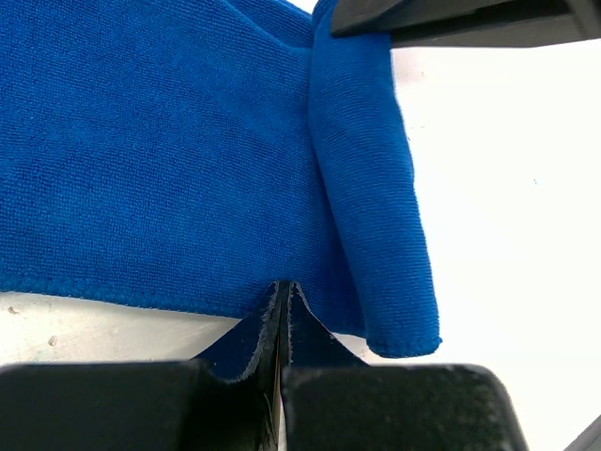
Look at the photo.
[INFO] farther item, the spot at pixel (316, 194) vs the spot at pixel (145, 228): spot at pixel (316, 194)
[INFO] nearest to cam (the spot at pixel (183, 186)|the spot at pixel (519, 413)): spot at pixel (183, 186)
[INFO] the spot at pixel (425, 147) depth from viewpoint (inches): 8
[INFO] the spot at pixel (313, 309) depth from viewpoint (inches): 6
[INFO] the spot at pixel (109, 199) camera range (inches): 5
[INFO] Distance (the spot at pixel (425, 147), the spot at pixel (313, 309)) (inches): 5
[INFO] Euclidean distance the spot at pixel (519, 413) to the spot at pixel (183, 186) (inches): 9
